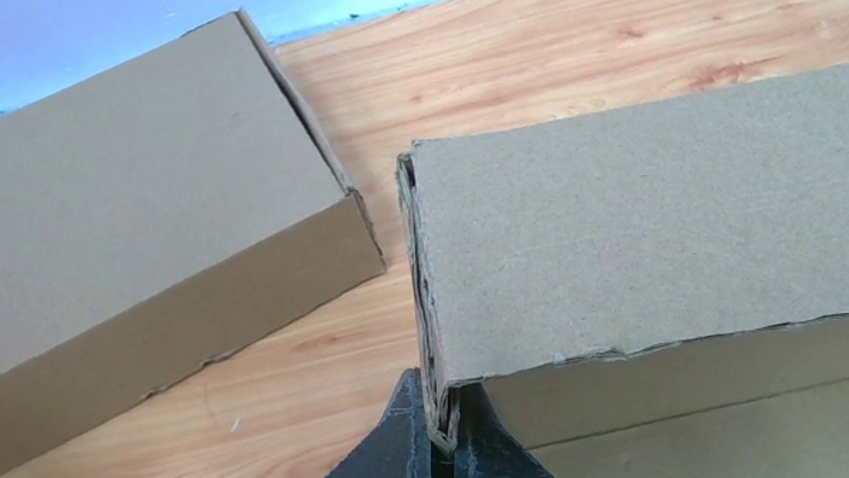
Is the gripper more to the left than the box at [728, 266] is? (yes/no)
yes
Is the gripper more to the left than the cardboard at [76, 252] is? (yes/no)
no
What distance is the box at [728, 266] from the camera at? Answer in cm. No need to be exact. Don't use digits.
eleven centimetres
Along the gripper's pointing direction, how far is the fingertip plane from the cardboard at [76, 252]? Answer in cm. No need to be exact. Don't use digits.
thirteen centimetres
